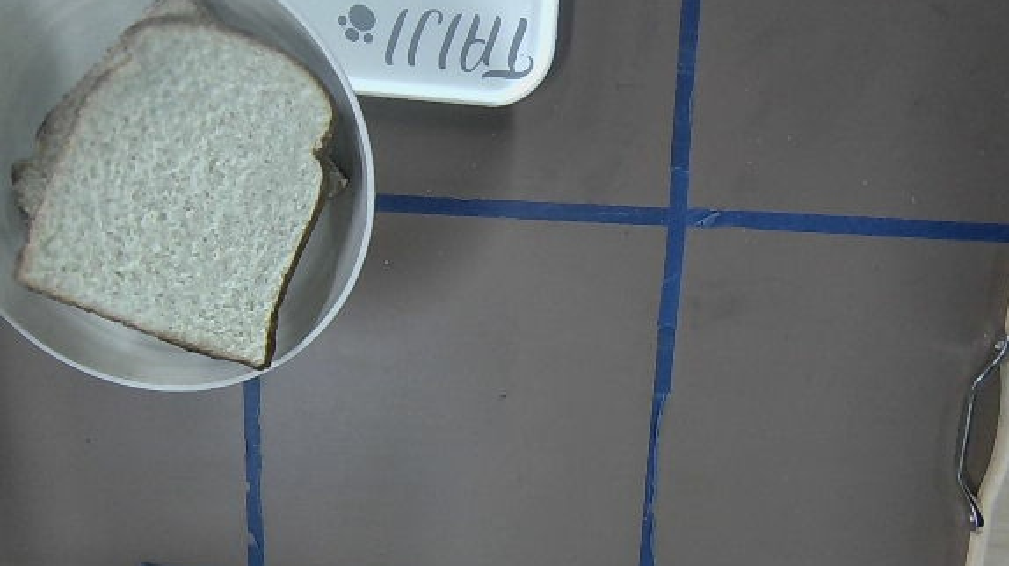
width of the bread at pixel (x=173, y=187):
11.2 cm.
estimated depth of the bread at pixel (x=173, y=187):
30.6 cm.
